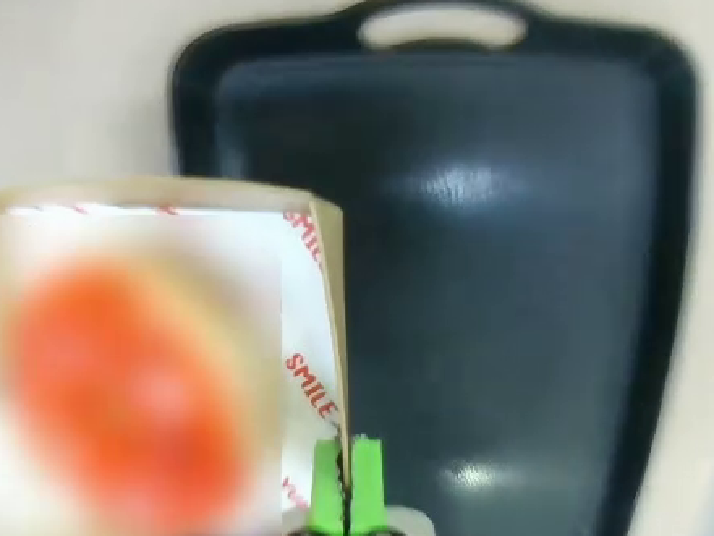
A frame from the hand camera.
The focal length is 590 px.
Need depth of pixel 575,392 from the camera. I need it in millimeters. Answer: 348
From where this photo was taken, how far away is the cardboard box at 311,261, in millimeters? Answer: 144
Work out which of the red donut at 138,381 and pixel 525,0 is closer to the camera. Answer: red donut at 138,381
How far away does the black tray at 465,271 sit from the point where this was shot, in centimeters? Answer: 33.0
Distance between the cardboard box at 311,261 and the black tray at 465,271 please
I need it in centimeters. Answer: 20.0
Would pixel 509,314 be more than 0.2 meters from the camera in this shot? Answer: Yes
